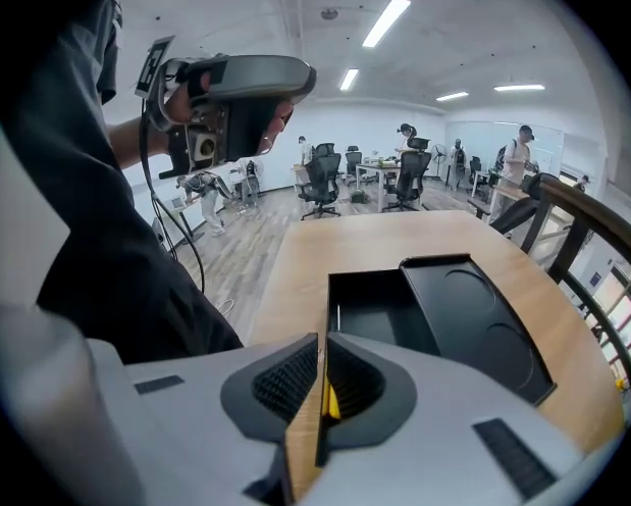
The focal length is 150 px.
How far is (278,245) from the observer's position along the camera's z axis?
2.092m

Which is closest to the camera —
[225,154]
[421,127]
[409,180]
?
[225,154]

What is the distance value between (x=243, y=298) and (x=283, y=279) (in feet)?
4.093

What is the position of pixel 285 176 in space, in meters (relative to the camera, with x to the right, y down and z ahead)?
(-1.015, -2.598, 4.956)

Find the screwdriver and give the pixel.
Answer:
(329,400)

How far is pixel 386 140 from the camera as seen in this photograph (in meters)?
4.285

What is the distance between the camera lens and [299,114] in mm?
3919

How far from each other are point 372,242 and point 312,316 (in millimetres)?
274

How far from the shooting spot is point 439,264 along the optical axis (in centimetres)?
21.2

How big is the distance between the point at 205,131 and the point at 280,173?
5.516 meters

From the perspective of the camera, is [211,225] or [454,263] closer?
[454,263]

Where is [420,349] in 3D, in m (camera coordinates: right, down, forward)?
(0.147, 0.135, 0.169)

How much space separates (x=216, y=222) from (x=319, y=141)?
4.026 metres

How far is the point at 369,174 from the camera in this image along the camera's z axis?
4482mm

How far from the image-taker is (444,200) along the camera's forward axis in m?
2.905

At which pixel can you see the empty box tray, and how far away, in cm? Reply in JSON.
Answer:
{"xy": [375, 308], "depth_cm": 24.7}

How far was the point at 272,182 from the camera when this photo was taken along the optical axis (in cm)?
502.3

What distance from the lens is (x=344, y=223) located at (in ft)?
1.774

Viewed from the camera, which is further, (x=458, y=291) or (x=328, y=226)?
(x=328, y=226)
